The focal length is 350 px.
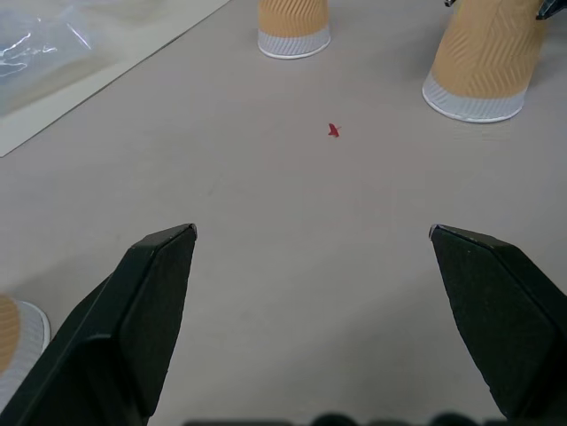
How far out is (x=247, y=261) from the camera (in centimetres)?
20.6

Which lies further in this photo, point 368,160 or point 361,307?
point 368,160

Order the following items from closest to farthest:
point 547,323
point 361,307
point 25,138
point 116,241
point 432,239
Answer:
point 547,323 < point 432,239 < point 361,307 < point 116,241 < point 25,138

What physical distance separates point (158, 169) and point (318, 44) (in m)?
0.191

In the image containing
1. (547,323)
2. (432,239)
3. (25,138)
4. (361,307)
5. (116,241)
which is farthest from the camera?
(25,138)

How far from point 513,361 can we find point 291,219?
0.524ft

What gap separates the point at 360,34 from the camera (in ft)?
1.153

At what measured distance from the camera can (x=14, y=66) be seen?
35.9 centimetres

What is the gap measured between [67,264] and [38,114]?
0.578 feet

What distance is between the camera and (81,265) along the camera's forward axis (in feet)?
0.712

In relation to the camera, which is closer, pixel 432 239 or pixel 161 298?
pixel 161 298

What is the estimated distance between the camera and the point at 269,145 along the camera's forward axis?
0.870 ft

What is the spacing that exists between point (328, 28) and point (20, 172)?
295 mm

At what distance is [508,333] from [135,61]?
39.4 cm

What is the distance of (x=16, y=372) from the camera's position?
6.70 inches

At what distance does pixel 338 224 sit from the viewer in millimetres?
216

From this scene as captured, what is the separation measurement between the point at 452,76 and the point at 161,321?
0.886ft

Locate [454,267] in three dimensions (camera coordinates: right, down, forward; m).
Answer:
(0.044, 0.014, 0.092)

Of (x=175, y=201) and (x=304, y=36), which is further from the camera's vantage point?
(x=304, y=36)

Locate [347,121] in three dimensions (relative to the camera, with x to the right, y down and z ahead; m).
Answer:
(0.049, -0.071, 0.274)

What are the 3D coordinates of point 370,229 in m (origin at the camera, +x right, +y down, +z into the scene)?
(0.051, 0.010, 0.211)

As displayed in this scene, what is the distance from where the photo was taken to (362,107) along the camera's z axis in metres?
0.282

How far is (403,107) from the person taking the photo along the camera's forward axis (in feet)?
0.908
